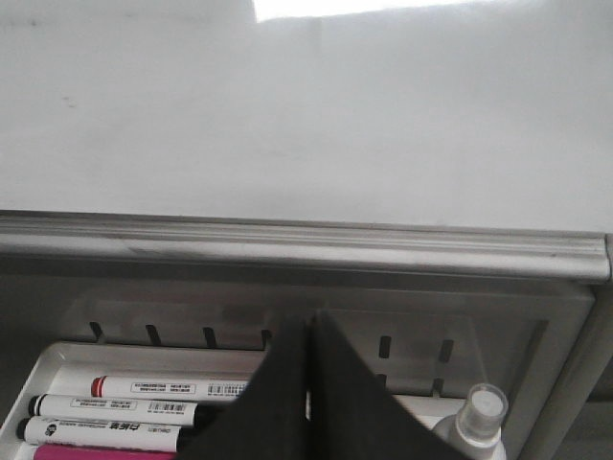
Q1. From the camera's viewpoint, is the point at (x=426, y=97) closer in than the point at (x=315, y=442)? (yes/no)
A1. No

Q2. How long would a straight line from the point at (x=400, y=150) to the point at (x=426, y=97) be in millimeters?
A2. 26 millimetres

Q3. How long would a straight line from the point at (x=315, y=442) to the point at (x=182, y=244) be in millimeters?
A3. 151 millimetres

